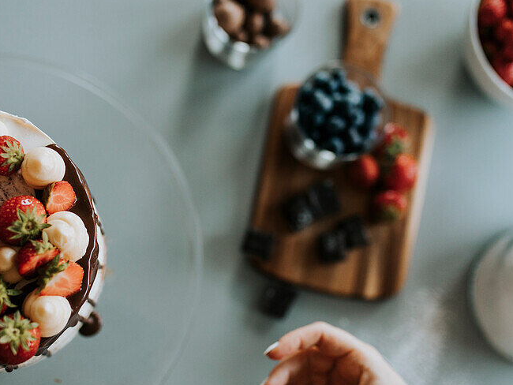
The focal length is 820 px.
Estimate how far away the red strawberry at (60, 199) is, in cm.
59.5
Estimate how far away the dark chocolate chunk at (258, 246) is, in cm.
72.9
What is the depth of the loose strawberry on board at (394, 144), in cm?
74.3
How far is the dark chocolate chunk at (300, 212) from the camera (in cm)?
72.9
